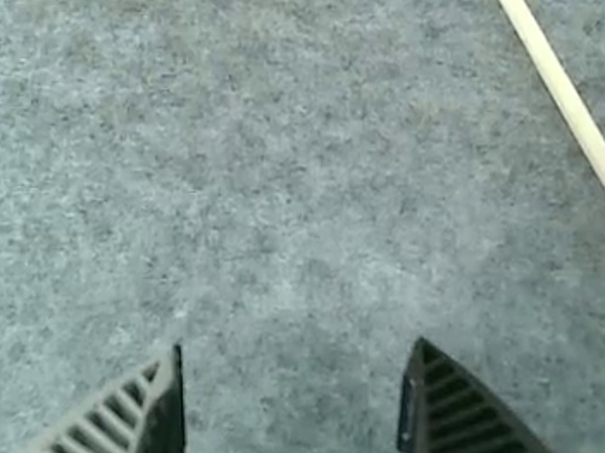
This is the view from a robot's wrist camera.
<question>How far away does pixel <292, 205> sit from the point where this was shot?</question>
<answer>About 0.203 m.</answer>
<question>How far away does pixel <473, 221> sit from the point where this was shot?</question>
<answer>About 0.202 m.</answer>
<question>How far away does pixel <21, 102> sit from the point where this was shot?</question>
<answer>About 0.214 m.</answer>
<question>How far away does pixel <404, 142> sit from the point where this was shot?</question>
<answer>About 0.211 m.</answer>
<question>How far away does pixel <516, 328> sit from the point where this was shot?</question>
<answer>About 0.191 m.</answer>
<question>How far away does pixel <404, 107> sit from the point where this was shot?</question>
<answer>About 0.215 m.</answer>
